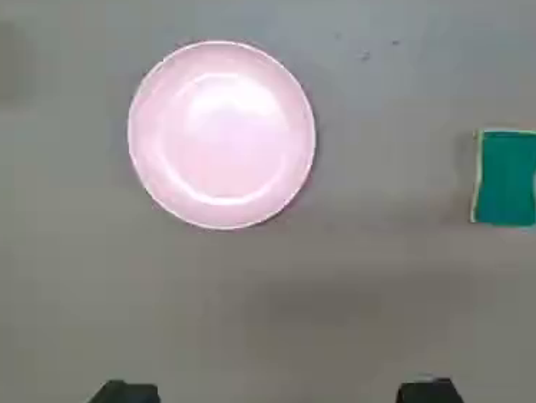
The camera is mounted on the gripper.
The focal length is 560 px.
Q1. Which side of the image, right or left, is nearer to the sponge? Answer in JSON.
A1. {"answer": "right"}

Q2. If a lid made to fit the sponge were put over the pink plate at pixel (221,125), would it be too small? Answer in JSON.
A2. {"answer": "yes"}

Q3. If the image centre were the origin and the x-axis pointed right, would the sponge's x value be positive or negative? Answer in JSON.
A3. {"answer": "positive"}

